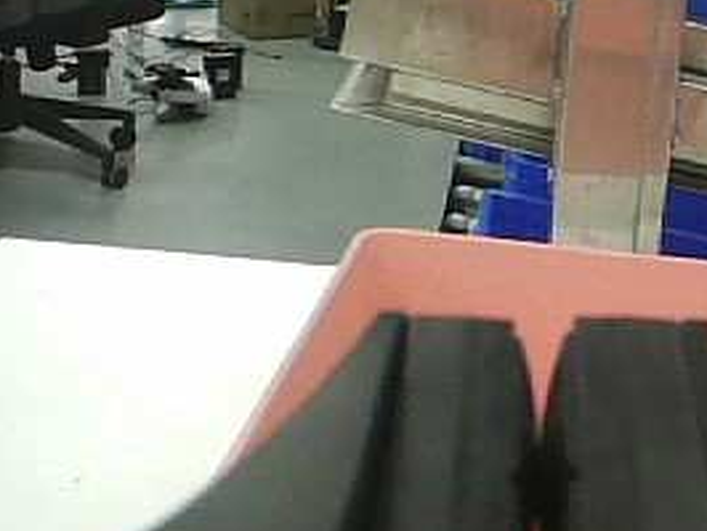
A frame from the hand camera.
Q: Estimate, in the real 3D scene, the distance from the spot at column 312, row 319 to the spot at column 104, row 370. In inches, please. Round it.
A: Just about 9 inches.
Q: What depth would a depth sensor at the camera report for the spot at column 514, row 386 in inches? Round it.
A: Estimated at 4 inches.
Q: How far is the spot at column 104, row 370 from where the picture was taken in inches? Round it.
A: Roughly 25 inches.
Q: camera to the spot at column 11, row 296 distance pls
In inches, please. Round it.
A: Around 28 inches.
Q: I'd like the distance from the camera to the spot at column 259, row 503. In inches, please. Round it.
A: Somewhere near 3 inches.
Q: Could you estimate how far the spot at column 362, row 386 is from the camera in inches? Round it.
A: 4 inches, roughly.
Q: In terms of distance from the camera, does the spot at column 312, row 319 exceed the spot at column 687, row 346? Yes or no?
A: Yes
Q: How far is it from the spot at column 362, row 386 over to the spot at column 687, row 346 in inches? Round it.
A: Somewhere around 1 inch.
